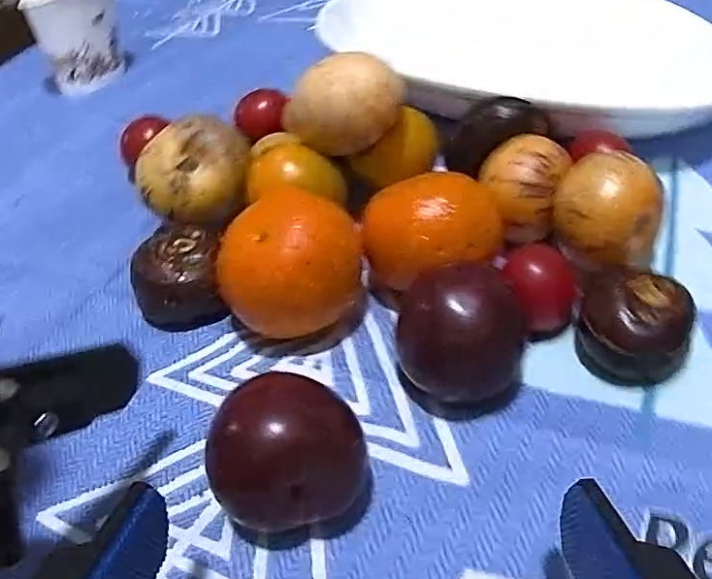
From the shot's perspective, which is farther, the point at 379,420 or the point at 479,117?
the point at 479,117

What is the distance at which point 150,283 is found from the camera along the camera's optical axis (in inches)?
7.83

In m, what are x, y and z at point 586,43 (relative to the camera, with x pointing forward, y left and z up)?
(0.357, -0.153, 0.168)

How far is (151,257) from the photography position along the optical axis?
8.09 inches

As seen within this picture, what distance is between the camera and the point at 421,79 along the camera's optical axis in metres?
0.246

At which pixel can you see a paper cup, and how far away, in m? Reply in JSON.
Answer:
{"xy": [78, 29], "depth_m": 0.358}

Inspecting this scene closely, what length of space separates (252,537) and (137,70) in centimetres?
37.8

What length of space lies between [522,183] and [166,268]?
0.126m

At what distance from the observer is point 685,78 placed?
0.308 m

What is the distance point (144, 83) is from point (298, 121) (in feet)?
0.741

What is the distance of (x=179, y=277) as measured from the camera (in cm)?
19.7

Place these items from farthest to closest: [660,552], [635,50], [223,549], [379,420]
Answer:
[635,50], [379,420], [223,549], [660,552]

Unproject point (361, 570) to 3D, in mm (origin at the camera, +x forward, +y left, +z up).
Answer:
(136, -1, -69)

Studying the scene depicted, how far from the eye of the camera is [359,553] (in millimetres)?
140

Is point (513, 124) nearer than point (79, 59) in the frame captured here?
Yes

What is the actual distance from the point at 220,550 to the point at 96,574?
6.9cm

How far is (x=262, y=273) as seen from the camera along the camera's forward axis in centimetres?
17.7

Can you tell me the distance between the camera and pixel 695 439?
0.495ft

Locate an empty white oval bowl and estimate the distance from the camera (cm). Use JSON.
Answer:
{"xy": [538, 48], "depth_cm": 35.0}
